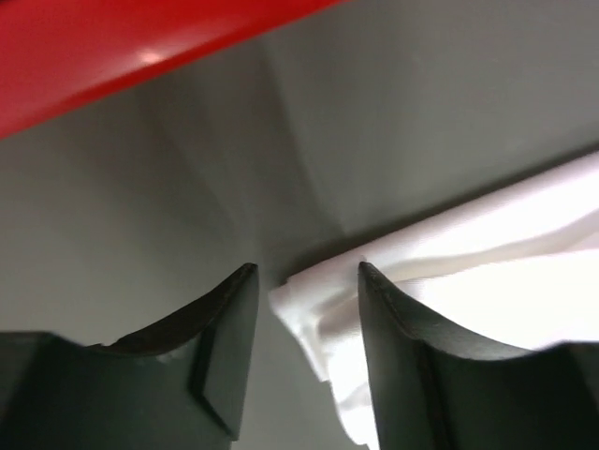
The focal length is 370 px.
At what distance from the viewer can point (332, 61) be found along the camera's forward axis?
118 millimetres

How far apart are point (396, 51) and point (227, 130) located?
0.062 m

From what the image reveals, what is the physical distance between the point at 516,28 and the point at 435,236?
7.5cm

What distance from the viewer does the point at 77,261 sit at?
0.533ft

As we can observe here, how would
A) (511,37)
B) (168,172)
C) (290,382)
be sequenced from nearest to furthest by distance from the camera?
(511,37) → (168,172) → (290,382)

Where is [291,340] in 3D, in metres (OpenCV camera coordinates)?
(-0.007, 0.059, 0.189)

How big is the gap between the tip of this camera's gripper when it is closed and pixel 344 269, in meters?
0.017

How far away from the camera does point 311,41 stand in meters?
0.115

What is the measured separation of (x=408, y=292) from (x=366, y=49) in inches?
3.70

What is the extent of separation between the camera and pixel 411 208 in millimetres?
147

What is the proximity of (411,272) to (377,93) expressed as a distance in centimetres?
7.3

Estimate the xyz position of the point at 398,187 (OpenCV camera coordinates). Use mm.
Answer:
(36, -15, 141)

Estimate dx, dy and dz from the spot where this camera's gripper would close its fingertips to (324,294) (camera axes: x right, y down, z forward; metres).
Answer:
(0.008, 0.011, 0.008)

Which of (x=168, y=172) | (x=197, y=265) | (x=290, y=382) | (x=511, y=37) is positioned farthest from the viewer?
(x=290, y=382)

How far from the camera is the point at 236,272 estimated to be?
132 mm

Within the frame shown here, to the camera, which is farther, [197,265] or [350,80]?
[197,265]

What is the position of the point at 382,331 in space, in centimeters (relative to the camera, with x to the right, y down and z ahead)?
(2.2, 3.0, 10.3)

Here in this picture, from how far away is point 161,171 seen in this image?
13.9cm

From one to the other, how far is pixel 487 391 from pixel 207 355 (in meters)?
0.057

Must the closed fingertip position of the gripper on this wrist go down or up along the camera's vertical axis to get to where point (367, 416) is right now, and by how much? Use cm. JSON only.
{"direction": "down", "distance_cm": 7.0}

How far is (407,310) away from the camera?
94 mm

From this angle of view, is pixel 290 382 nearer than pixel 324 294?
No

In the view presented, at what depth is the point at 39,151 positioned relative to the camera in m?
0.135

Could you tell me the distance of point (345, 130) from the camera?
0.130m

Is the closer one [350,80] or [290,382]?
[350,80]

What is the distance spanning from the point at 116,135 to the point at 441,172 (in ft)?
0.396

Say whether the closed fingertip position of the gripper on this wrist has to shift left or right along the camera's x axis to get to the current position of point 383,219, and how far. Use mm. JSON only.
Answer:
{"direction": "right", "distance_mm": 31}
